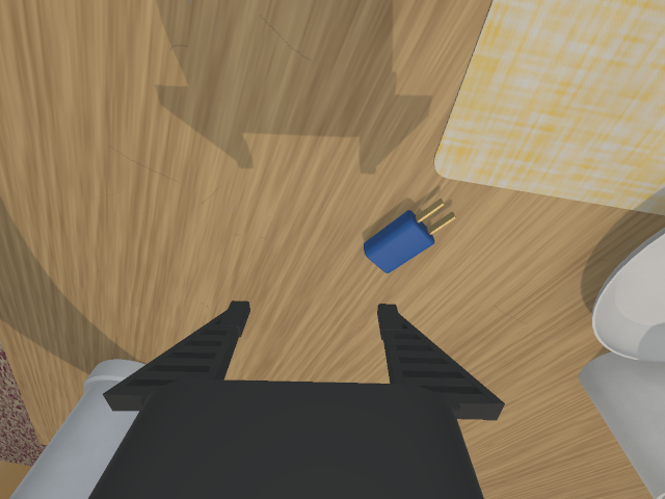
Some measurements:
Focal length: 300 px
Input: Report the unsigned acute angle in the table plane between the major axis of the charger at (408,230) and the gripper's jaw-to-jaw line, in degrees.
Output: 46 degrees
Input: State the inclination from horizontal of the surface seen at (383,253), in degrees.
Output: 2 degrees
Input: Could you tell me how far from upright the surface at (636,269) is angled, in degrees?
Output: 90 degrees
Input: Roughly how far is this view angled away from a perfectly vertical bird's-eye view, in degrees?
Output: 38 degrees
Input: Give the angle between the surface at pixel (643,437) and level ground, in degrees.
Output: 90 degrees
